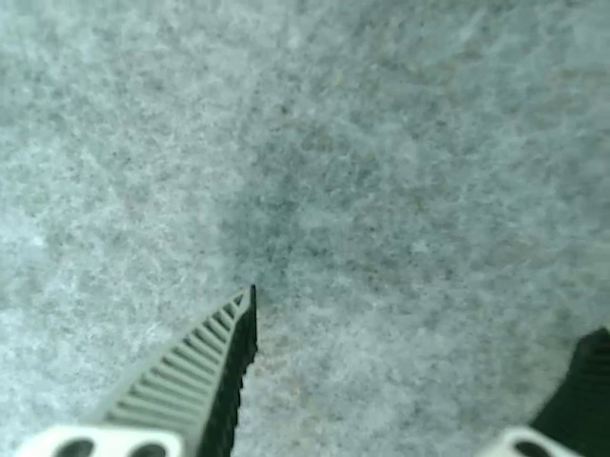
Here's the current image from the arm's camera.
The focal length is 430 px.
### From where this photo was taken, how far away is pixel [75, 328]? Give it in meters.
0.13 m.

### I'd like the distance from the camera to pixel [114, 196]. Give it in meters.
It's roughly 0.12 m from the lens.

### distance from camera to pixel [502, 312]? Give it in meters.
I'd estimate 0.13 m.

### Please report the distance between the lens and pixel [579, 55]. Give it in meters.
Around 0.10 m.

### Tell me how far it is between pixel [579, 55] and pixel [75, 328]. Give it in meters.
It's about 0.16 m.

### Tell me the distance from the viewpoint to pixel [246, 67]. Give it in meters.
About 0.11 m from the camera.

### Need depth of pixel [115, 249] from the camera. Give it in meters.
Close to 0.13 m.

